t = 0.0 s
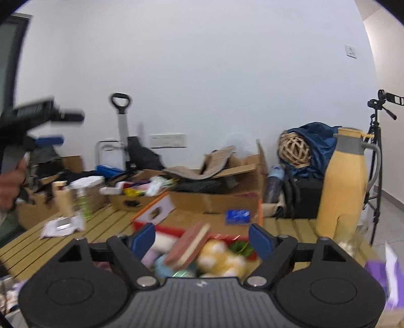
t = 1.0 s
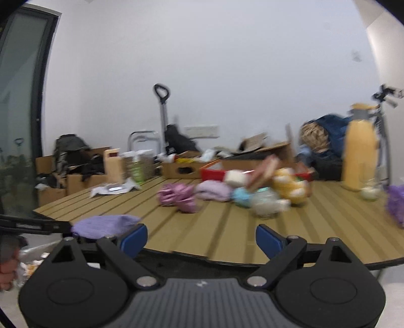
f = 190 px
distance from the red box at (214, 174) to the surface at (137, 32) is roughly 163 centimetres
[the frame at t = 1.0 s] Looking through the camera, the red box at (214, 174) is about 55 centimetres away.
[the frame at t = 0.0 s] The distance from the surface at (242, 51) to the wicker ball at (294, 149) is 67 centimetres.
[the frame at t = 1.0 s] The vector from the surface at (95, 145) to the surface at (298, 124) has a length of 178 centimetres.
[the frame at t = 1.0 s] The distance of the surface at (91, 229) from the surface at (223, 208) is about 29 centimetres.
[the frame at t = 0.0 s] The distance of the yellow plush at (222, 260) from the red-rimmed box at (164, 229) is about 17 centimetres.
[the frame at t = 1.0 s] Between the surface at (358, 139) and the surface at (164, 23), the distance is 166 centimetres.
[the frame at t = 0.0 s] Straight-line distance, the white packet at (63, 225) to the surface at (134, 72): 109 centimetres.
